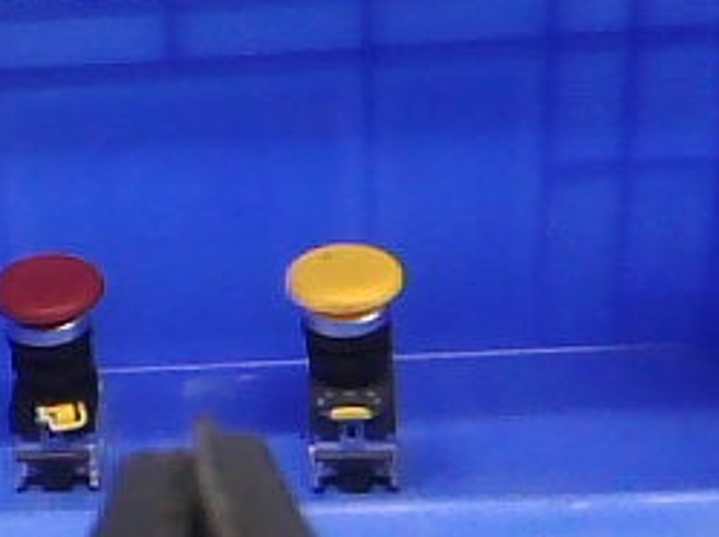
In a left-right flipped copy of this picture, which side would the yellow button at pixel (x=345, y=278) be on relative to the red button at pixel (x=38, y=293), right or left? left
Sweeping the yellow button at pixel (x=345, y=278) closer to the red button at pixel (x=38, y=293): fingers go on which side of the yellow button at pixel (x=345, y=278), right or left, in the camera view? right
